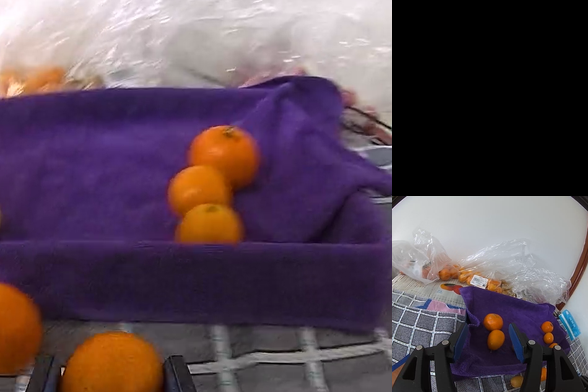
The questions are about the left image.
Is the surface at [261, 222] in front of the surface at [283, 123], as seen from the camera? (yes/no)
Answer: Yes.
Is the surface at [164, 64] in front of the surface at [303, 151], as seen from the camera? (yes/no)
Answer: No.
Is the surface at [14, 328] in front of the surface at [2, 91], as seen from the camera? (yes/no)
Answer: Yes.
